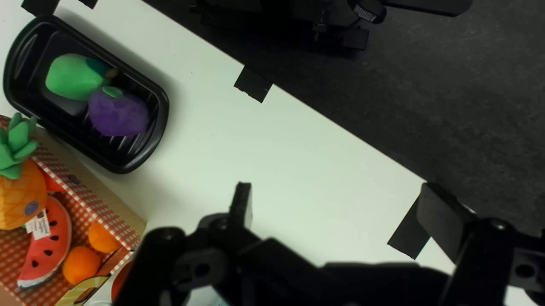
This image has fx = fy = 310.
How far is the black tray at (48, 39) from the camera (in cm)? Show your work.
Physical span ~ 25.7 cm
Edges: (12, 46), (157, 144)
Apparent span = sqrt((157 - 12)**2 + (144 - 46)**2) = 175 px
Depth = focal length * physical span / apparent span = 310 * 25.7 / 175 = 45.5 cm
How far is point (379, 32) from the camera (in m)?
1.20
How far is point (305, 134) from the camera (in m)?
0.47
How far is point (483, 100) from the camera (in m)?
1.19
